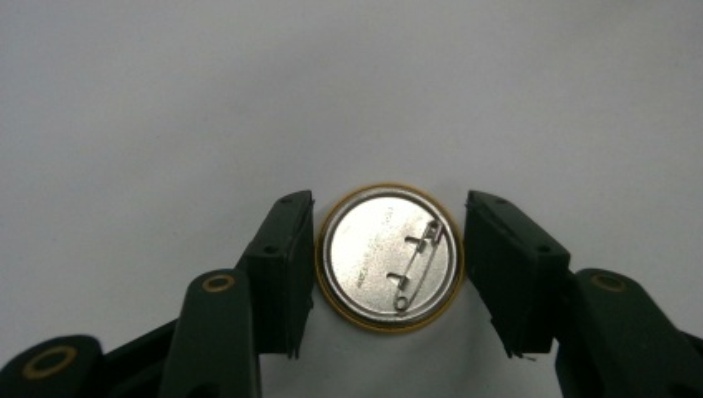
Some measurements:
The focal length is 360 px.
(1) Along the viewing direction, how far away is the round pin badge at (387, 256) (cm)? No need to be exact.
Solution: 9
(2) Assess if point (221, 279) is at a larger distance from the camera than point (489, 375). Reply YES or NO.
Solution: NO
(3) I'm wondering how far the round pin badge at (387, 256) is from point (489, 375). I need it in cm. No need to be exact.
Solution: 5
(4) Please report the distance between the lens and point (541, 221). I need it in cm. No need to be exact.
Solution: 11
